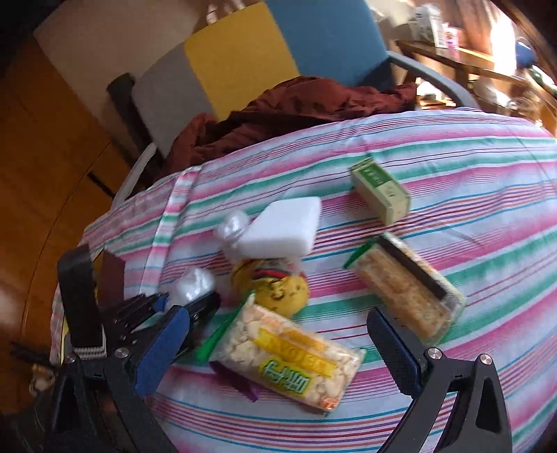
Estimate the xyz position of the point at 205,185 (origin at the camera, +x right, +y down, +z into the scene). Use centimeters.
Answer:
(-12.3, -10.0, 34.5)

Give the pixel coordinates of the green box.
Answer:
(379,190)

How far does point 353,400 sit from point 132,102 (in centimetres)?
137.0

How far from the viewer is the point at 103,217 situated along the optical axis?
0.588m

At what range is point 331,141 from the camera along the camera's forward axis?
28.8 centimetres

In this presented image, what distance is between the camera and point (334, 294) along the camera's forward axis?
7.14 inches

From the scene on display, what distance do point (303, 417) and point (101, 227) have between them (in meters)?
0.773

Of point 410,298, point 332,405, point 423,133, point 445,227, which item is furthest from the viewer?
point 423,133

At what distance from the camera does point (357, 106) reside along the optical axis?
1.117 ft

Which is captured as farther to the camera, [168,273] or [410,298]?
[168,273]

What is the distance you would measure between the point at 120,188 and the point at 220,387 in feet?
2.973

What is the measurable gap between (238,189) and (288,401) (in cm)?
27.4

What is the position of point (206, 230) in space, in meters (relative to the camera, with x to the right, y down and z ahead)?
(-0.097, -0.018, 0.284)

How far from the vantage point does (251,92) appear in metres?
0.689

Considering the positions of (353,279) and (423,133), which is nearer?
(353,279)

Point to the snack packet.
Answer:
[289,359]

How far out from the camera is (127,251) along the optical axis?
1.175ft

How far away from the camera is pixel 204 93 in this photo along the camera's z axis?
69.0 centimetres

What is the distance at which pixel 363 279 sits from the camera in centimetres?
16.6
